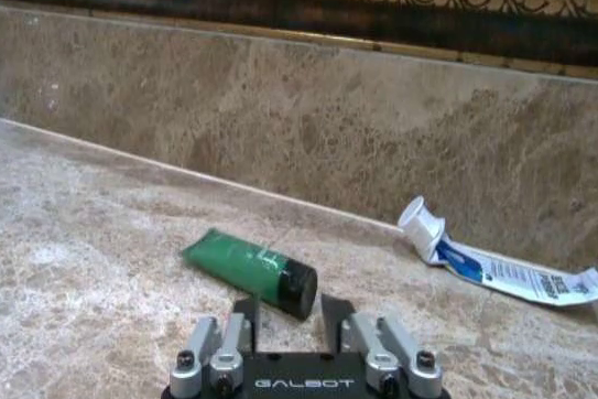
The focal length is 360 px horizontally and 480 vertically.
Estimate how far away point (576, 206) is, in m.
0.296
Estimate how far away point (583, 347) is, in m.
0.232
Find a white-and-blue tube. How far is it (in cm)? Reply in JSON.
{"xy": [502, 267], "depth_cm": 30.3}
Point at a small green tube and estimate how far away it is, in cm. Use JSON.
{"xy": [243, 265], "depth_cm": 24.1}
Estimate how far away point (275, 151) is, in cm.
38.3
